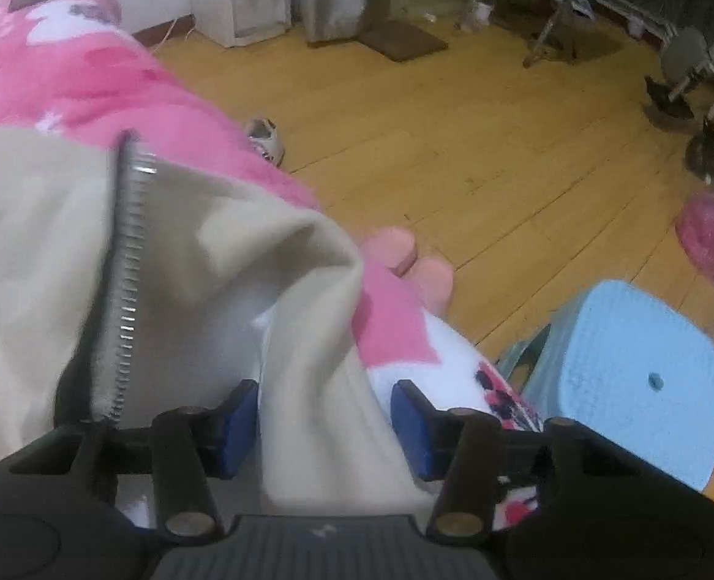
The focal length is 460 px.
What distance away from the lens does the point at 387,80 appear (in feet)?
4.557

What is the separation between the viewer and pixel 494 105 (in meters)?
1.357

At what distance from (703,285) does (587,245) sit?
0.365 meters

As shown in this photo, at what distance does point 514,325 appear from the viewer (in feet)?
2.723

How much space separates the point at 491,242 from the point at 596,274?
0.841 feet

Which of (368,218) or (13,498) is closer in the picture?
(13,498)

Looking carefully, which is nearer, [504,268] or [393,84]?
[504,268]

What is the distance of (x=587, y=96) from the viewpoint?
151.3 centimetres

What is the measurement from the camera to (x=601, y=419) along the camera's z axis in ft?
1.481

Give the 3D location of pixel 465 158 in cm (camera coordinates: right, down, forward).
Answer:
(28.7, -34.5, 114.8)

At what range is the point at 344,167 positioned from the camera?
1.077 metres

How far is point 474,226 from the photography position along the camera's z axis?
3.245 feet

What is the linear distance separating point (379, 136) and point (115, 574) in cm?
122.3

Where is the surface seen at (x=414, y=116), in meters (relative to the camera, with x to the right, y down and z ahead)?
(0.173, -0.507, 1.260)

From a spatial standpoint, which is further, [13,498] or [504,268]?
[504,268]

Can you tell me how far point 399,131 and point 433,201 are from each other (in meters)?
0.296

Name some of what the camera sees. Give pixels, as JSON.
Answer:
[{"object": "pink blanket", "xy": [169, 109]}]

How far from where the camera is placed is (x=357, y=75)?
55.01 inches
